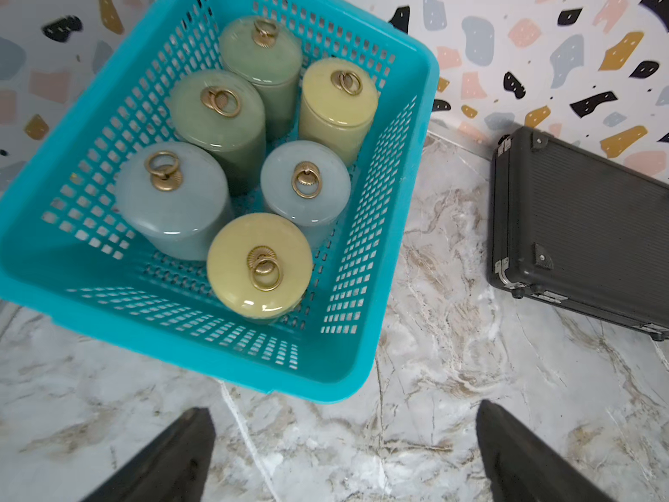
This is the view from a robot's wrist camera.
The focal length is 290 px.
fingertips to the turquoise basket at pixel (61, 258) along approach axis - 5.0 inches
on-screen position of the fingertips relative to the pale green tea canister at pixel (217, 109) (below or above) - Below
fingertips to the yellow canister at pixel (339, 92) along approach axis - 10.1 inches
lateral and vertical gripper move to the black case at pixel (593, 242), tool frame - Right by 11.9 inches; down by 2.2 inches
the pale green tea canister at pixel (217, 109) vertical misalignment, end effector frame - Up by 3.2 inches
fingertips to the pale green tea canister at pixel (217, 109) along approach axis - 8.0 inches
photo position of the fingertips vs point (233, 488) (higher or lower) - Higher
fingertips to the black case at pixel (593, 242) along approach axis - 10.1 inches
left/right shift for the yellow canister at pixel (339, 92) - Left by 0.2 inches
